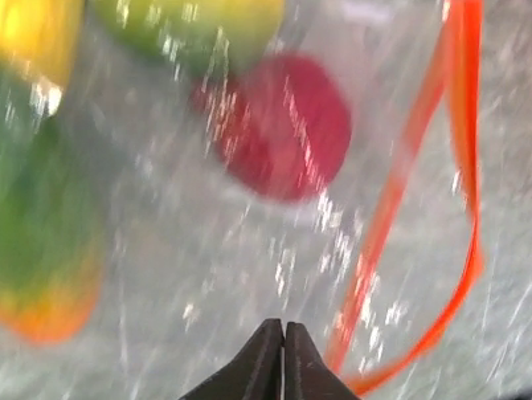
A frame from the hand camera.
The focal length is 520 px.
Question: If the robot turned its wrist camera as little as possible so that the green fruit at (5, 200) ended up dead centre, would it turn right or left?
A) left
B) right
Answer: A

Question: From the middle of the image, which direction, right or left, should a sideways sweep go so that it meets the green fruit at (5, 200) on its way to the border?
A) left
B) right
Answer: A

